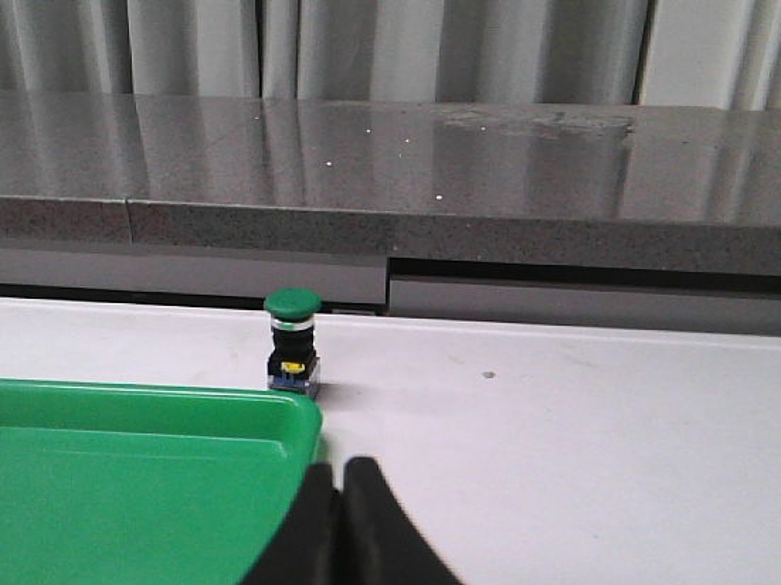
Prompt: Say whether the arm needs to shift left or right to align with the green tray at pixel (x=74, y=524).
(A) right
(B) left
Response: B

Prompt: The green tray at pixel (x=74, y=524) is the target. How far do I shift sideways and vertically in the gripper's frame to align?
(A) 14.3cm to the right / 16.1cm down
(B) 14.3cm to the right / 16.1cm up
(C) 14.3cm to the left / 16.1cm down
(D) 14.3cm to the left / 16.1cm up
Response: C

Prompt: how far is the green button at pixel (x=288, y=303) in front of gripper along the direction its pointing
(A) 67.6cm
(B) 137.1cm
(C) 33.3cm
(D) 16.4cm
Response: C

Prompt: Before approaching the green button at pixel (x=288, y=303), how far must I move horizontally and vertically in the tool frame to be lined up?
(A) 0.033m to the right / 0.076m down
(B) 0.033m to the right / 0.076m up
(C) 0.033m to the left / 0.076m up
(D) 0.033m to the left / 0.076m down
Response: D

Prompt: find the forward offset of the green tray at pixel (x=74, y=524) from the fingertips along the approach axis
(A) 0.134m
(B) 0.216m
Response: B

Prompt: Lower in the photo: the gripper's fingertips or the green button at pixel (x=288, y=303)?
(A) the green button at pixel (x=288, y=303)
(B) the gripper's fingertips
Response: B

